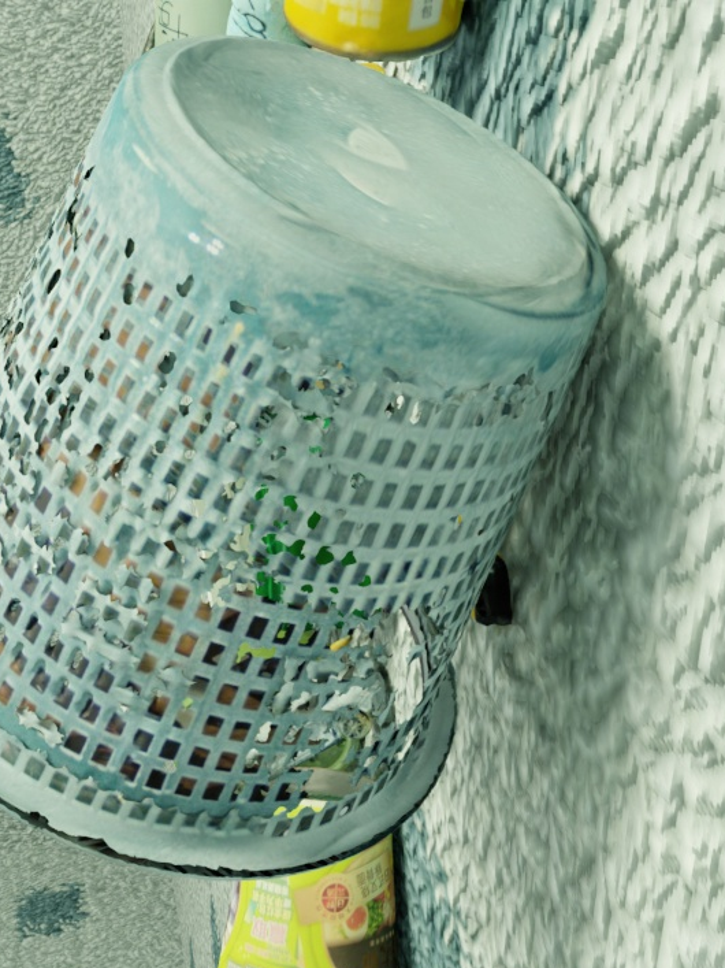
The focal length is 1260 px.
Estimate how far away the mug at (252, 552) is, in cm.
80.4
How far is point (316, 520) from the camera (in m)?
0.646
